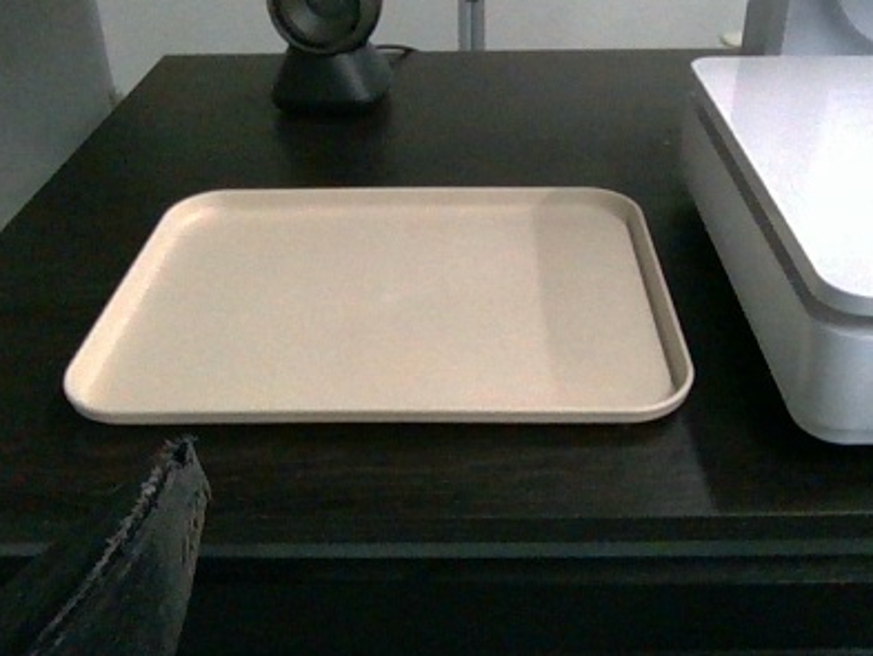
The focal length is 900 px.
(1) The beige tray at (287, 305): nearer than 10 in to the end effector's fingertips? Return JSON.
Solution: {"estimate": false}
